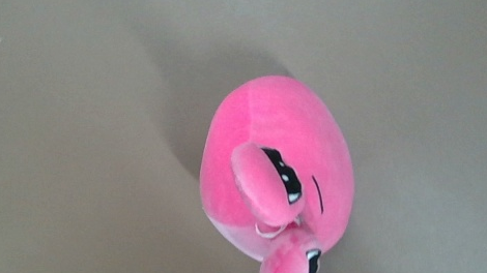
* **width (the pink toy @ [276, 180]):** 14 cm.
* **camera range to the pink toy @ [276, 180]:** 27 cm.
